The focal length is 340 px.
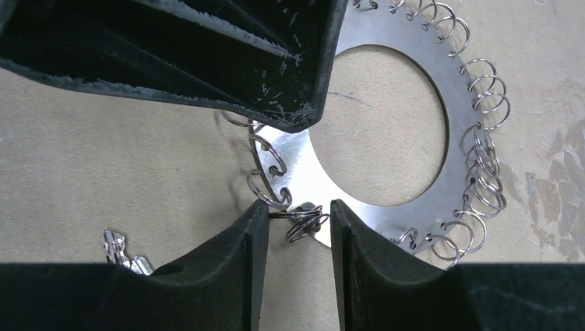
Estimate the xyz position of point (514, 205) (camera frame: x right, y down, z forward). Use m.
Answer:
(0.138, 0.025, 0.204)

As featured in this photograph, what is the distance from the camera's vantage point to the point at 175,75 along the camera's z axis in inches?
3.02

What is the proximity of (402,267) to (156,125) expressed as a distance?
0.115 metres

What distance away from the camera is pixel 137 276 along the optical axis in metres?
0.039

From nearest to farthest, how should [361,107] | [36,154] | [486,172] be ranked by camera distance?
[36,154], [361,107], [486,172]

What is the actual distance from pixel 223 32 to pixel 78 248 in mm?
110

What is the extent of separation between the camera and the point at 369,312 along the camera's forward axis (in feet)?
0.203

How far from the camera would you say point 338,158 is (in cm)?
16.9

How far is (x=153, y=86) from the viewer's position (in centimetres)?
7.2

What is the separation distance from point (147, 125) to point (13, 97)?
4.7 cm

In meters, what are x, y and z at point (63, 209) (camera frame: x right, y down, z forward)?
(-0.087, 0.017, 0.130)

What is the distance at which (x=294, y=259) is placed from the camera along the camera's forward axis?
0.156 m

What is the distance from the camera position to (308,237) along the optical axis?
159mm

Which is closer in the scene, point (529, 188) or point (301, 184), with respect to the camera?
point (301, 184)

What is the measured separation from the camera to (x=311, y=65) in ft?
0.266

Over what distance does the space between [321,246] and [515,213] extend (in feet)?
0.433

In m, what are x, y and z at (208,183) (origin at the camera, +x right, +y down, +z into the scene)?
(-0.036, 0.008, 0.148)

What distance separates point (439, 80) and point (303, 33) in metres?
0.150

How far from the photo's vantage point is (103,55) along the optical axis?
65mm

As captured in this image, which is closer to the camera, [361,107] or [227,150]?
[227,150]

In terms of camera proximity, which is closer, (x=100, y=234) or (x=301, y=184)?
(x=100, y=234)

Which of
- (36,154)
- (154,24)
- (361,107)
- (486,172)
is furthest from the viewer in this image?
(486,172)

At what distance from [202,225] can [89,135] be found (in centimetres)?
5.8
